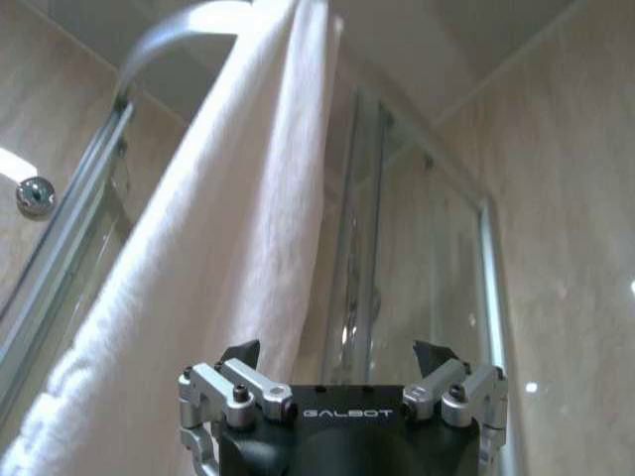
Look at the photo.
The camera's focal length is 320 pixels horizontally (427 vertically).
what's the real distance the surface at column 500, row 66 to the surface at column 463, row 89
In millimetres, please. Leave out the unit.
111

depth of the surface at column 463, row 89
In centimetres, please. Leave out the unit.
105.6

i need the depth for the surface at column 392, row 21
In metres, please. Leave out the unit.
0.951

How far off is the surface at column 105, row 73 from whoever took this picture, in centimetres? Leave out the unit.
114.5

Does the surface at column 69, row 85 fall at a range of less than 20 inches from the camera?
nope

